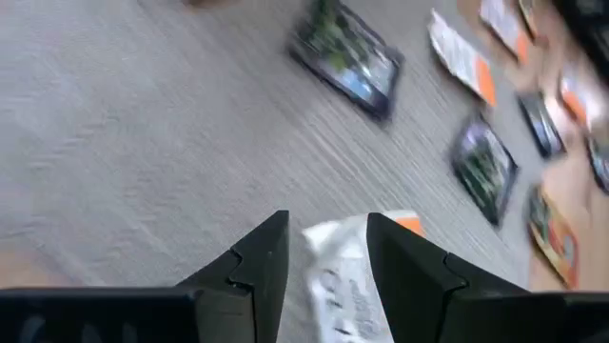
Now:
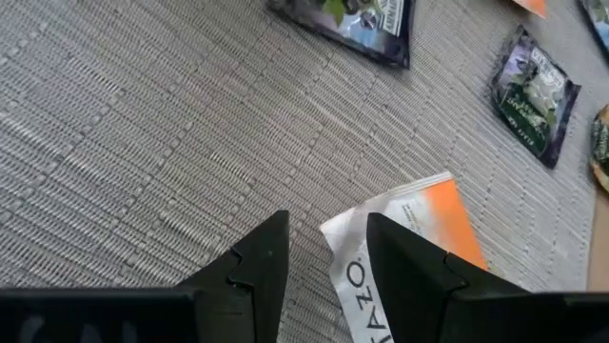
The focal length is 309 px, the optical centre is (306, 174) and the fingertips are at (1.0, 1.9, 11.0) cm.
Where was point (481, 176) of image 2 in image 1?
[442, 223]
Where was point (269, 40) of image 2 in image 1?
[284, 75]
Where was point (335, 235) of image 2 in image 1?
[320, 242]
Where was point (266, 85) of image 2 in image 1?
[278, 110]
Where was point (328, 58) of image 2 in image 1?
[329, 100]
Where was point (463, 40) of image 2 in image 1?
[434, 110]
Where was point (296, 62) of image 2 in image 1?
[304, 98]
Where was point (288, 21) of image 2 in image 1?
[301, 63]
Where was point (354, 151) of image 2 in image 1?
[342, 179]
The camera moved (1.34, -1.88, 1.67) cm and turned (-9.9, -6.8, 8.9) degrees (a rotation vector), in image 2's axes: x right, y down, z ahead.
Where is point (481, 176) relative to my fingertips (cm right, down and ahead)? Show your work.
In image 1: (442, 223)
Lens distortion: small
With the camera's turn undone = (442, 223) rotated by (9.9, 6.8, -8.9) degrees = (489, 145)
Parallax in y = 145 - 176 = -31 px
Pixels from centre = 145 - 174 = -29 px
Depth = (focal length × move down - pixels from centre × move ahead) / parallax = (309 × (-1.88) - (-29) × 1.67) / (-31) = (-580.92 - (-48.43)) / (-31) = -532.49 / (-31) = 17.2 cm
Right of the camera ≈ 9.9 cm
Down from the camera ≈ 0.1 cm
From the fingertips = (right, down, depth) - fingertips = (9.9, 0.1, 17.2) - (1.0, 1.9, 11.0) = (8.9, -1.8, 6.2) cm
Is that point where the fingertips would close? no
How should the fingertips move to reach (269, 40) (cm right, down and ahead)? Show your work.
In image 1: (284, 75)
Lens distortion: small
With the camera's turn undone = (284, 75) rotated by (9.9, 6.8, -8.9) degrees = (300, 15)
Parallax in x = 300 - 269 = 31 px
Pixels from centre = 300 - 306 = -6 px
Depth = (focal length × move right - pixels from centre × move ahead) / parallax = (309 × 1.34 - (-6) × 1.67) / 31 = (414.06 - (-10.02)) / 31 = 424.08 / 31 = 13.7 cm
Right of the camera = (x - centre x) × depth / focal length = (269 - 306) × 13.7 / 309 = -1.6 cm
Down from the camera = (y - centre y) × depth / focal length = (40 - 174) × 13.7 / 309 = -5.9 cm
From the fingertips = (right, down, depth) - fingertips = (-1.6, -5.9, 13.7) - (1.0, 1.9, 11.0) = (-2.6, -7.8, 2.7) cm
Is that point where the fingertips would close? no
